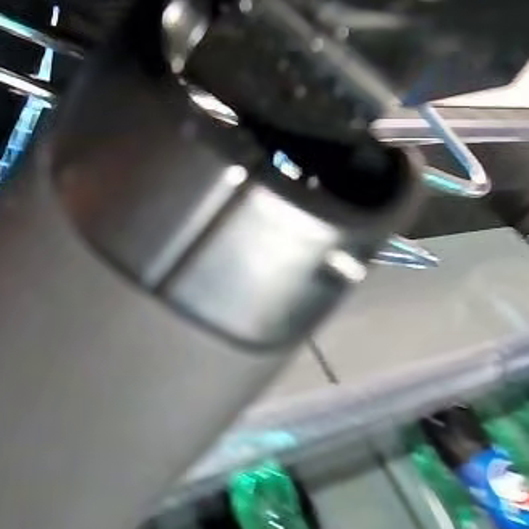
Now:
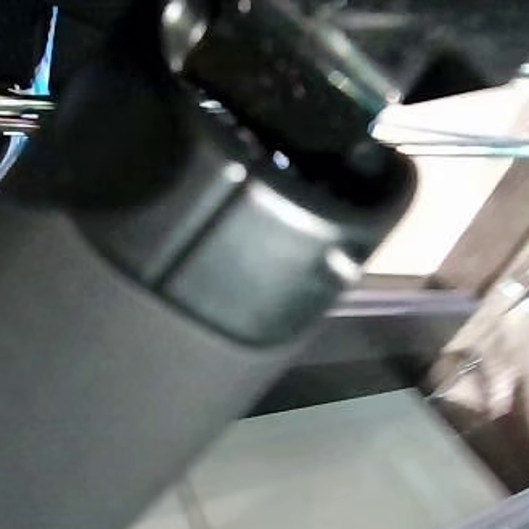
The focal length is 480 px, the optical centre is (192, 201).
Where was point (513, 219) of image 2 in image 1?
out of view
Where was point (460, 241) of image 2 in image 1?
out of view
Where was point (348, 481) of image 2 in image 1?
[443, 306]
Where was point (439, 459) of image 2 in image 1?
out of view
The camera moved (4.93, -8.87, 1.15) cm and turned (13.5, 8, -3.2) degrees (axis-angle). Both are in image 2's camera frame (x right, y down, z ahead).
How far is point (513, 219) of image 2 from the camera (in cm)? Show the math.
In image 1: out of view, so can't triangulate
Depth by eye ≈ 118.0 cm
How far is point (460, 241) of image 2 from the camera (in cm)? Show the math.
In image 1: out of view, so can't triangulate
Depth by eye ≈ 127.6 cm
